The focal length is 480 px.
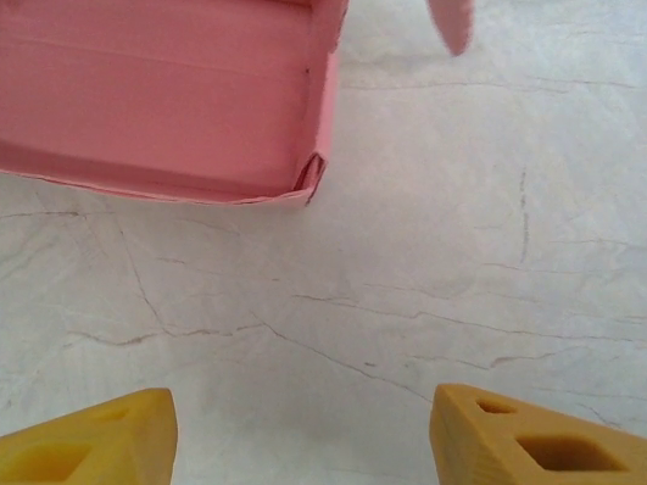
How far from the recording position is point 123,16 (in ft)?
0.667

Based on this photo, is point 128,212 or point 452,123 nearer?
point 128,212

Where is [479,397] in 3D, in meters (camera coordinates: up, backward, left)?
(-0.027, -0.085, -0.027)

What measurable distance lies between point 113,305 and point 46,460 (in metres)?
0.104

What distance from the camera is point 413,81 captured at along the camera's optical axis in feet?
0.734

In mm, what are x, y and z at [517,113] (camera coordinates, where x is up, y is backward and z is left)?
(61, -230, -91)

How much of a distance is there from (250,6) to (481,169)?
5.09 inches

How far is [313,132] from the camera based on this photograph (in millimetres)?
168

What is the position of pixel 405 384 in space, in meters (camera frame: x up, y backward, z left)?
(-0.053, -0.182, -0.030)

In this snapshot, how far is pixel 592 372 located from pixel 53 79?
250mm

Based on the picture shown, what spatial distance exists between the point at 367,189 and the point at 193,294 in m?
0.083

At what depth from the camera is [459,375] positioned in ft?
0.615

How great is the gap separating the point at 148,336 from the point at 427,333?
0.345 feet

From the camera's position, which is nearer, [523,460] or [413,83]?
[523,460]

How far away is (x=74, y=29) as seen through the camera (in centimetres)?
19.7

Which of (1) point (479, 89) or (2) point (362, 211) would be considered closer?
(2) point (362, 211)

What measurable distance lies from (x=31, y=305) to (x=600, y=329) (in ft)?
0.731

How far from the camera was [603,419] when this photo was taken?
0.194 m

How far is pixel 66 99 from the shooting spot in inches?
7.36

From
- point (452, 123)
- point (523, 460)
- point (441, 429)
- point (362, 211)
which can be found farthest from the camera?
point (452, 123)

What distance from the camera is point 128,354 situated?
0.165 metres

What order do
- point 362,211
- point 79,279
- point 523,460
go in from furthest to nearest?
1. point 362,211
2. point 79,279
3. point 523,460

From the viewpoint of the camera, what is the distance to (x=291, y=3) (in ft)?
0.711
